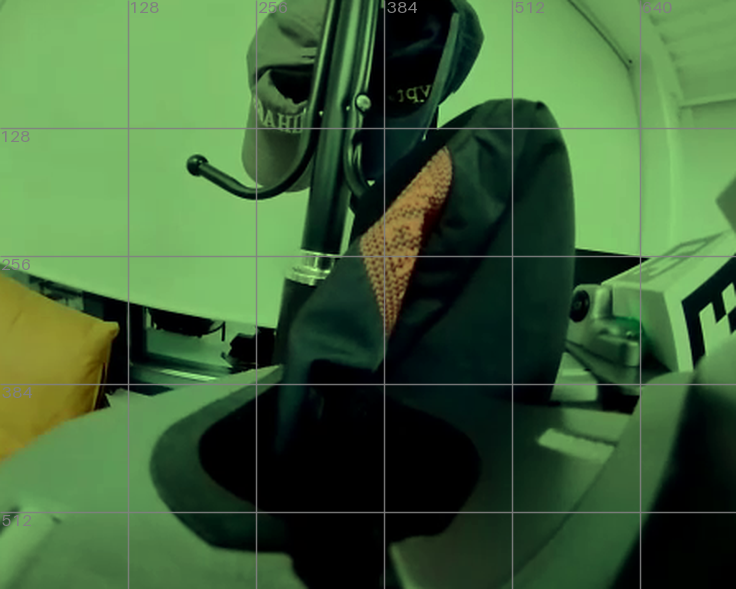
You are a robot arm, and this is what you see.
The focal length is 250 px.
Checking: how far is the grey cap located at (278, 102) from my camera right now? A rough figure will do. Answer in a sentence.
The depth at the grey cap located at (278, 102) is 17 cm.
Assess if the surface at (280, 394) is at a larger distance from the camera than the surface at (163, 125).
no
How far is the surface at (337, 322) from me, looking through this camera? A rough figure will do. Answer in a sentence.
From the look of it, the surface at (337, 322) is 9 cm from the camera.
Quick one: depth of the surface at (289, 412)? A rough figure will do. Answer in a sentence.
The depth at the surface at (289, 412) is 8 cm.
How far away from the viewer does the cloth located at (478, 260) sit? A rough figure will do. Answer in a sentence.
The camera's distance to the cloth located at (478, 260) comes out to 10 cm.
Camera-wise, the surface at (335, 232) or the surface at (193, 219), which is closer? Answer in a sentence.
Of the two, the surface at (335, 232) and the surface at (193, 219), the one nearest the camera is the surface at (335, 232).
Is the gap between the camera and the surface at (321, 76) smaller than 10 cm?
no
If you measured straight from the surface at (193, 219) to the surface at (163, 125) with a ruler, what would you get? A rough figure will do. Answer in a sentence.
The Euclidean distance from the surface at (193, 219) to the surface at (163, 125) measures 23 cm.
